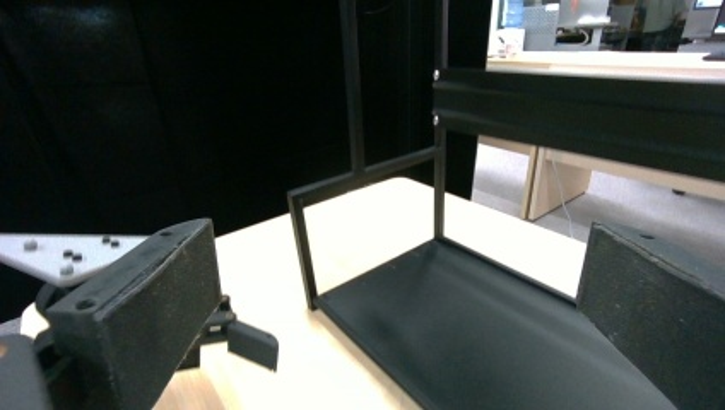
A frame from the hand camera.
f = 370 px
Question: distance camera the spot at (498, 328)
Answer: 341 millimetres

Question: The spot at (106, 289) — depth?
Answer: 62 millimetres

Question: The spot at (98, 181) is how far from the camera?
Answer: 1110 millimetres

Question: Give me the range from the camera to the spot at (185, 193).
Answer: 1259 millimetres

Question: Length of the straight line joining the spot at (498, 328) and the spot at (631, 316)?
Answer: 287 millimetres

